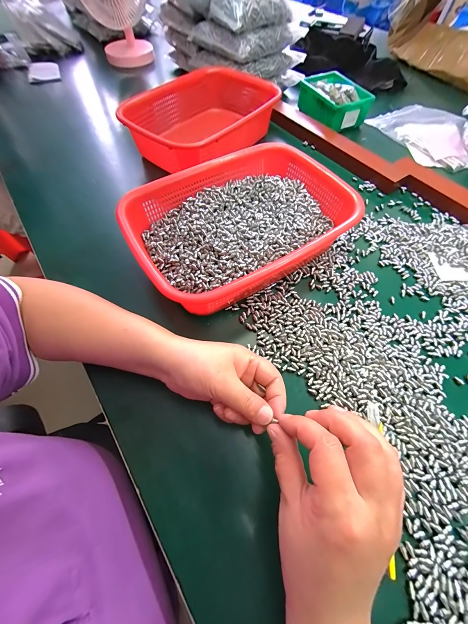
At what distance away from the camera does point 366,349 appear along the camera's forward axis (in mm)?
286

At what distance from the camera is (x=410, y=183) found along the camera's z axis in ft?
1.395

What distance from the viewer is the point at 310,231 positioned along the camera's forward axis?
33.3 cm

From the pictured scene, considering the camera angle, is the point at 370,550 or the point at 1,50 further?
the point at 1,50

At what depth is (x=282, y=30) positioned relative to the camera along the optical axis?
54.4cm

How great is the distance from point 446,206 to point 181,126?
0.541 meters

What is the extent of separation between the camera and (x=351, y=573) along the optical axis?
5.21 inches

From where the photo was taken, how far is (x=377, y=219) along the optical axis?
396mm

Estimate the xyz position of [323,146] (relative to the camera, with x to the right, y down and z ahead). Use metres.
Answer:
(0.185, -0.340, 0.496)

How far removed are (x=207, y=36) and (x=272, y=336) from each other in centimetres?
69.3

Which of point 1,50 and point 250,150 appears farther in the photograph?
point 1,50

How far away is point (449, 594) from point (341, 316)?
249 millimetres

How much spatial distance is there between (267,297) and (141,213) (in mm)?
207

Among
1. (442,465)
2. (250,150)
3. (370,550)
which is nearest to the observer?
(370,550)

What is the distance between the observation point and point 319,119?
21.43 inches

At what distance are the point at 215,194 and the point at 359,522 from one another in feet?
1.237

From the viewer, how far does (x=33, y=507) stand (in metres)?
0.180

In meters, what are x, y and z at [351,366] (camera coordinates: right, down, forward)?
(0.135, 0.063, 0.276)

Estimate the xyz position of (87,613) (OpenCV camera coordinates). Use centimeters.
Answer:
(-10.5, 21.5, 17.2)

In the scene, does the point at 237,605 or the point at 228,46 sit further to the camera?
the point at 228,46

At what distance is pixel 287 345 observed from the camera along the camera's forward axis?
0.950 ft

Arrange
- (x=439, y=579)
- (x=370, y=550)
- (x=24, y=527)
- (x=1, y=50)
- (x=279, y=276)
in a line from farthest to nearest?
(x=1, y=50), (x=279, y=276), (x=439, y=579), (x=24, y=527), (x=370, y=550)
